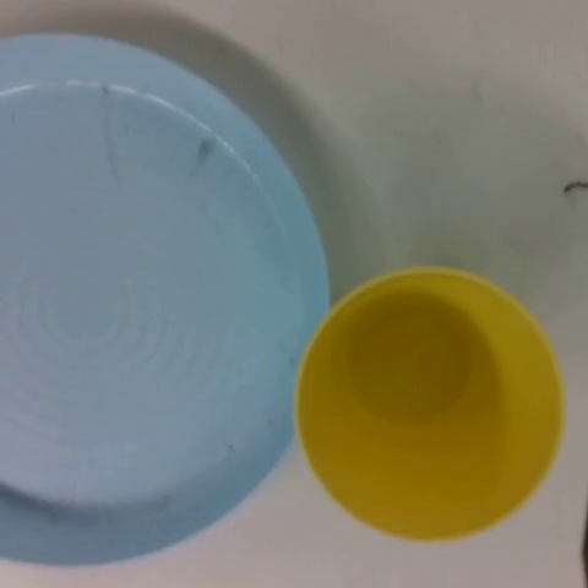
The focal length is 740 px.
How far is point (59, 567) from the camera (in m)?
0.29
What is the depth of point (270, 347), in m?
0.29
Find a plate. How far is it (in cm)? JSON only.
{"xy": [134, 294], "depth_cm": 29.0}
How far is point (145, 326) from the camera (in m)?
0.29
